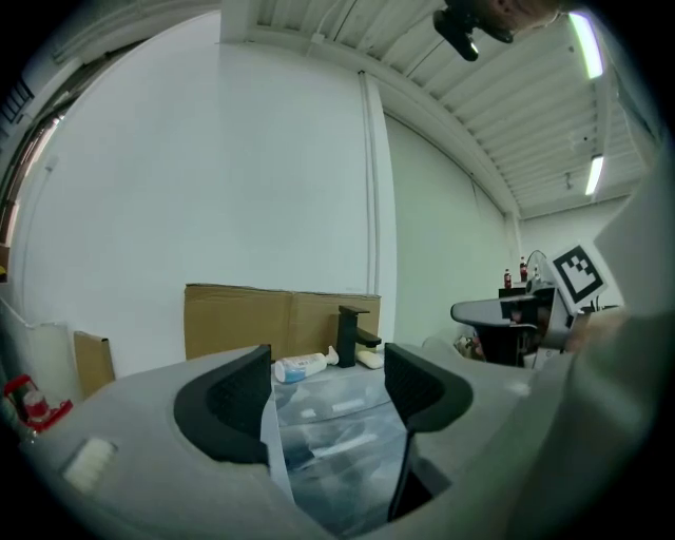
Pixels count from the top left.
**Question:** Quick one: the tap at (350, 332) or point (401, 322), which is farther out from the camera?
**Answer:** Of point (401, 322) and the tap at (350, 332), the more remote from the camera is point (401, 322).

